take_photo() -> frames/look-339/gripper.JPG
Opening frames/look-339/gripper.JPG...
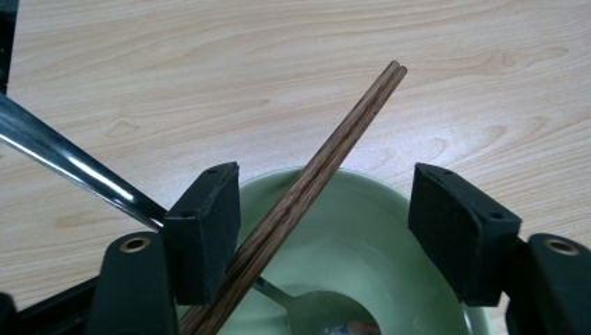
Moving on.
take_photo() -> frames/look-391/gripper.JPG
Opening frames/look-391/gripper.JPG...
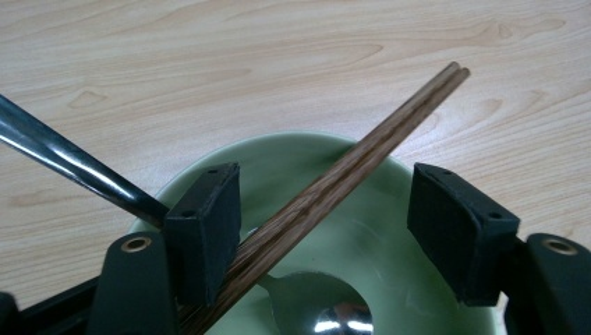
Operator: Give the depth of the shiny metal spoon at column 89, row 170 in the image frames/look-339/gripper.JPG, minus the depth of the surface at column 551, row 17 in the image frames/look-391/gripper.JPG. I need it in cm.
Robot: -15.5 cm
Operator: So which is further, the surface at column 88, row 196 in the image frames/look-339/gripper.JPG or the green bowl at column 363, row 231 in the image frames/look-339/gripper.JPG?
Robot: the surface at column 88, row 196 in the image frames/look-339/gripper.JPG
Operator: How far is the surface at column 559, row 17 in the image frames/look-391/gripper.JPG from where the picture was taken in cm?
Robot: 24.8 cm
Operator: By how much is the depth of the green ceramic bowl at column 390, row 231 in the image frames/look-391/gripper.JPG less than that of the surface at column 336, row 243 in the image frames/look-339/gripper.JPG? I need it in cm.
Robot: 3.1 cm
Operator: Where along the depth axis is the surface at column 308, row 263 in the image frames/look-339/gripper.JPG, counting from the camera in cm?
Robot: 16.4 cm
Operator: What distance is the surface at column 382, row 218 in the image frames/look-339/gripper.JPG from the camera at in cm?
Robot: 13.5 cm
